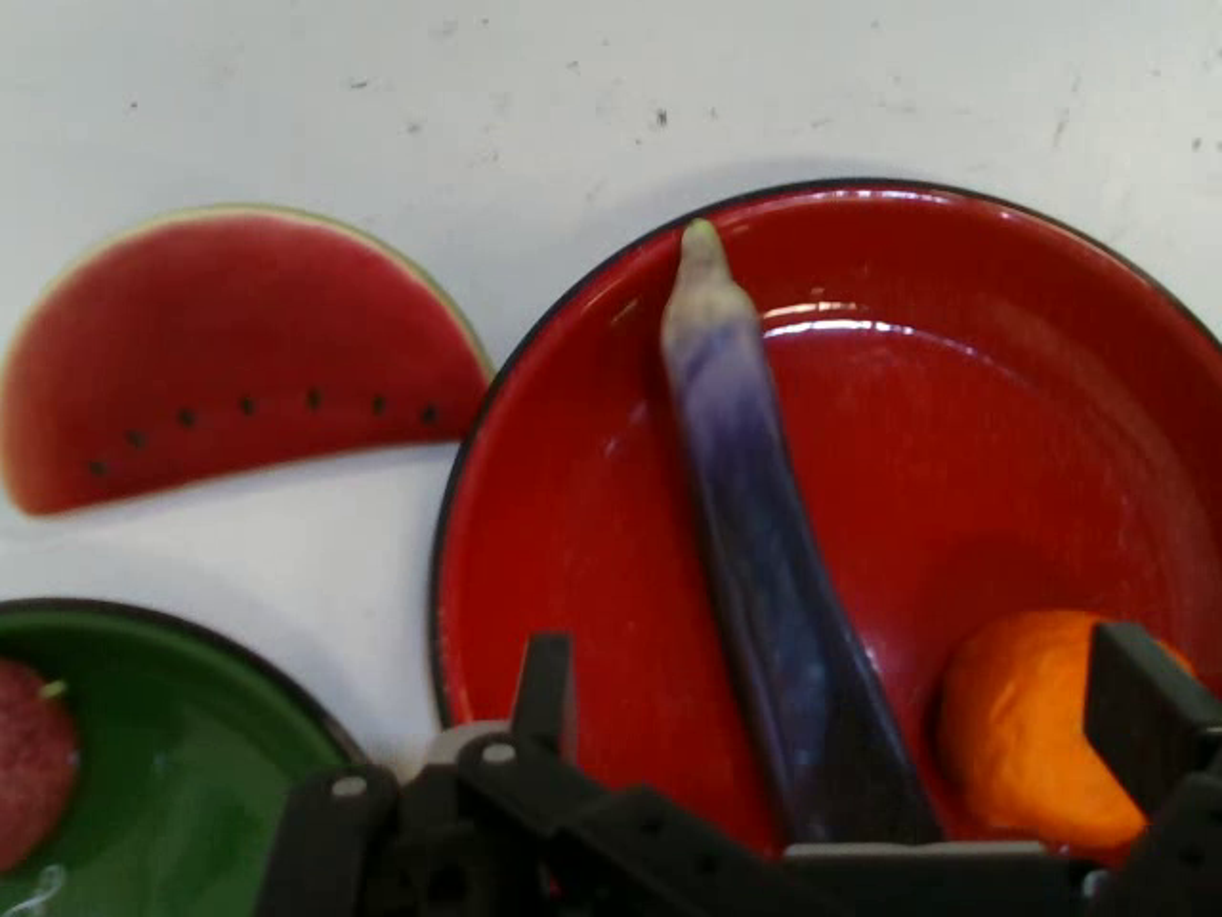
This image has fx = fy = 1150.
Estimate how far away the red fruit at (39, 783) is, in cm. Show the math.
Actual size ≈ 4.4 cm
Opposite edges: (39, 675), (39, 843)
Apparent size = 843 - 675 = 168 px
Depth = focal length · actual size / apparent size = 1150 · 4.4 / 168 = 30.1 cm
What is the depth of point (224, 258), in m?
0.331
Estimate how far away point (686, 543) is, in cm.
35.2
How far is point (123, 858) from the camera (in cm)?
32.7
